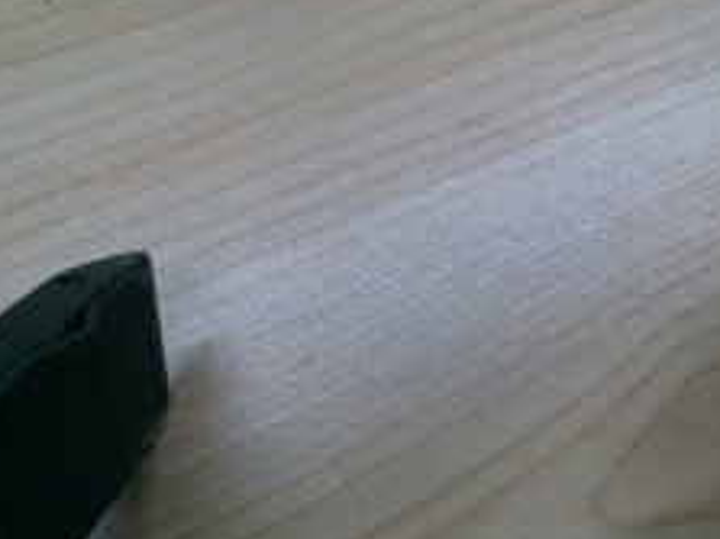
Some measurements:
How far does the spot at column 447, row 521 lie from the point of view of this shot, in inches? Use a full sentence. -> The estimated depth of the spot at column 447, row 521 from the camera is 3.7 in.
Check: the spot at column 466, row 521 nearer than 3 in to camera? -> No.
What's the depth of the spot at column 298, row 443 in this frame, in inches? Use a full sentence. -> Looking through the camera, the spot at column 298, row 443 is about 3.9 in away.
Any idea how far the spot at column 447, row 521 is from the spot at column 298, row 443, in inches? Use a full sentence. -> The spot at column 298, row 443 lies at a distance from the spot at column 447, row 521 of about 0.9 in.
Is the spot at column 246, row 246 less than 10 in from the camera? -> Yes.
